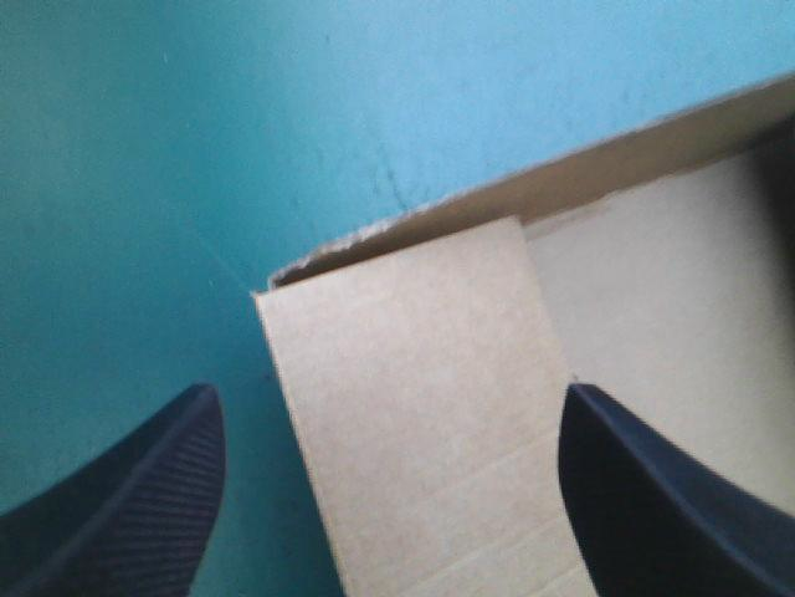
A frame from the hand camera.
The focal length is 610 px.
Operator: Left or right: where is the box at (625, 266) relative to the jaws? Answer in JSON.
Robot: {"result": "right"}
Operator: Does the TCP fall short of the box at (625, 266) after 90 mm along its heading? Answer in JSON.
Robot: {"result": true}
